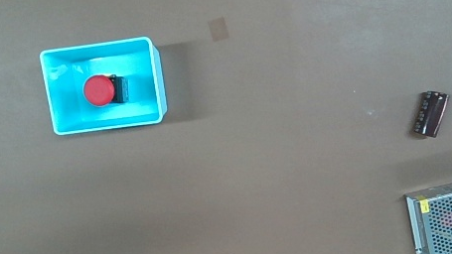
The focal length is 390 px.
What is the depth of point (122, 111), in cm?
55.9
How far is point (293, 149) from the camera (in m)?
0.561
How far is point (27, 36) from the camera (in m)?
0.548
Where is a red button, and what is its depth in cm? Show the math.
Location: (99, 90)
Edge pixels: (83, 90), (114, 90)
Apparent size = 114 - 83 = 31 px
Physical size ≈ 3.8 cm
Distance = focal length × physical size / apparent size = 390 × 3.8 / 31 = 47.8 cm
